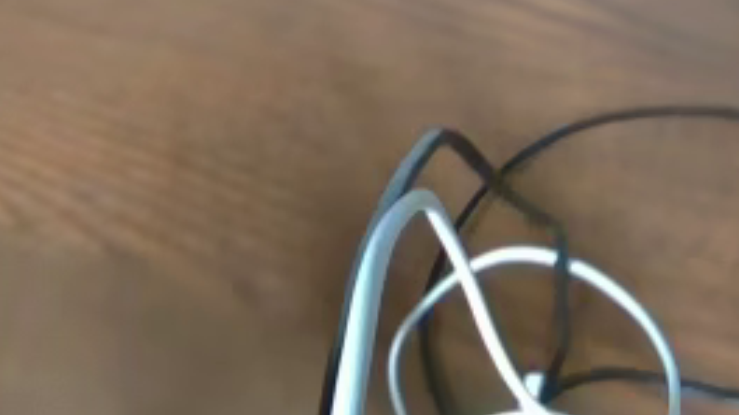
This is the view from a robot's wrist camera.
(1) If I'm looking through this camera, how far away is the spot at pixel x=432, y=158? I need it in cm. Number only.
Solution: 53
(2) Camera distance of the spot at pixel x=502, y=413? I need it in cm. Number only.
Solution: 47
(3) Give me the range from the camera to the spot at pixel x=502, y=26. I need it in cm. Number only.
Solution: 55
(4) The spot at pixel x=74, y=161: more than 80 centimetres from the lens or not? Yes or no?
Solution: No.
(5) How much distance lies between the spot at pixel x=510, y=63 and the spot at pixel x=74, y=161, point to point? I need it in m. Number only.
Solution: 0.28
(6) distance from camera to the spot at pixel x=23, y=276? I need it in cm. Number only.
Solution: 56
